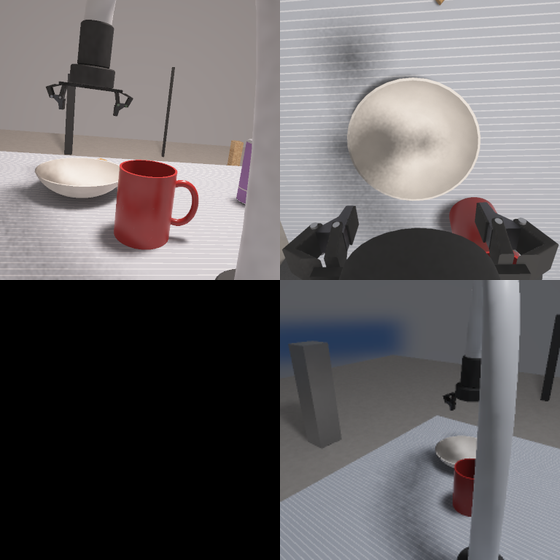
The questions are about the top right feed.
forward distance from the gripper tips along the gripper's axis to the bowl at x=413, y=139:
15.5cm
